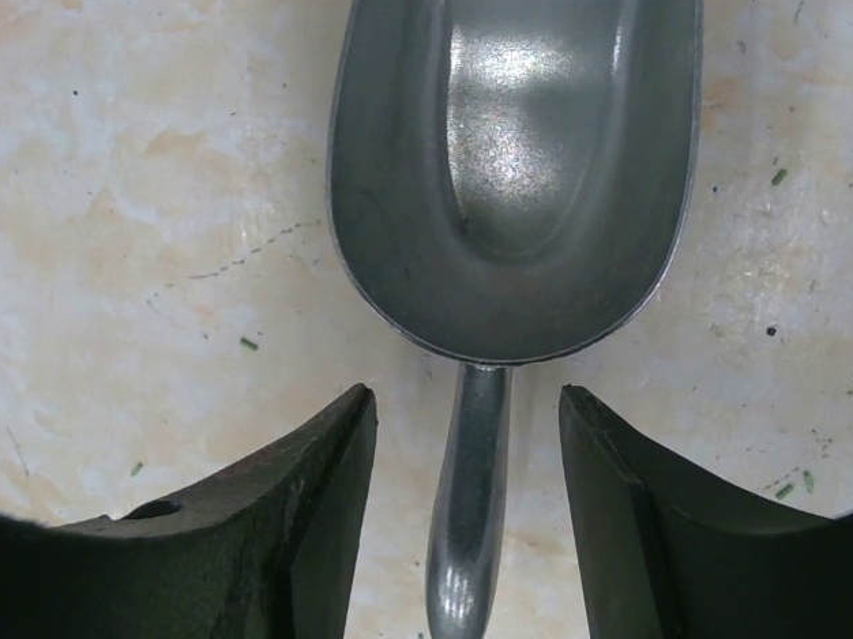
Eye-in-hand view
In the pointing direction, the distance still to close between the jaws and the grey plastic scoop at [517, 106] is 0.064 m.
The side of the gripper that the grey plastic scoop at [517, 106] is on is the right.
